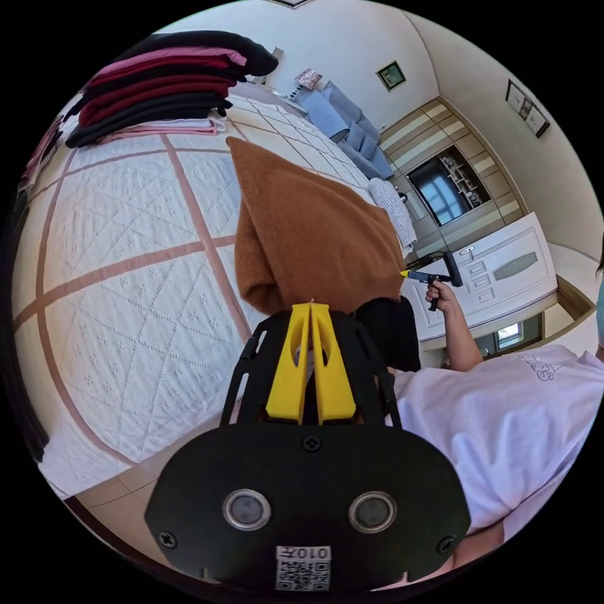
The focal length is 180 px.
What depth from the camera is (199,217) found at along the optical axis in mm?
159

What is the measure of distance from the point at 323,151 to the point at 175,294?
0.785 meters

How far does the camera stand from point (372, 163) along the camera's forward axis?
7.890ft

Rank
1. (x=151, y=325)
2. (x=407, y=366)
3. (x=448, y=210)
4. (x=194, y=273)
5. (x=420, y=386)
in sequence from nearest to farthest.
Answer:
(x=151, y=325) → (x=194, y=273) → (x=420, y=386) → (x=407, y=366) → (x=448, y=210)

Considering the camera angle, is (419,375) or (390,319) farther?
(390,319)

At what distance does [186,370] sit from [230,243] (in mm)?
136

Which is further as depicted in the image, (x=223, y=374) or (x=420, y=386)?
(x=420, y=386)

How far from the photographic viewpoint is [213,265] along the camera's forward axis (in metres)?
0.158

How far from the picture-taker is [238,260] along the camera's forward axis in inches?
6.26

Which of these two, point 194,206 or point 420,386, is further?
point 420,386

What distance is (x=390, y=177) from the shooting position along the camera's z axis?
104.87 inches

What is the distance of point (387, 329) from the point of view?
473 mm

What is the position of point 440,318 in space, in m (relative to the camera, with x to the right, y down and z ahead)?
(1.714, 0.131, 1.821)

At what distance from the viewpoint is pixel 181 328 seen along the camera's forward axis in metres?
0.128

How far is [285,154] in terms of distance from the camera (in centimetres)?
34.3

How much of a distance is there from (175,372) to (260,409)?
108mm

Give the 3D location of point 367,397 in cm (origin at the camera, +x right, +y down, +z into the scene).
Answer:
(2.6, 3.7, 6.5)

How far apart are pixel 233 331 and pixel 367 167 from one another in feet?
10.034

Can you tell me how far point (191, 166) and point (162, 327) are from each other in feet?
0.731

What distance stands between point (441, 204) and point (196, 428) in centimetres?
411.2

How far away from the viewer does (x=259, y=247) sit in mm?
167

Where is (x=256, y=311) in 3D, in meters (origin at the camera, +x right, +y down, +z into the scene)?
(-0.050, 0.004, 0.180)

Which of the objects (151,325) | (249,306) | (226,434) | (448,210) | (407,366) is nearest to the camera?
(226,434)
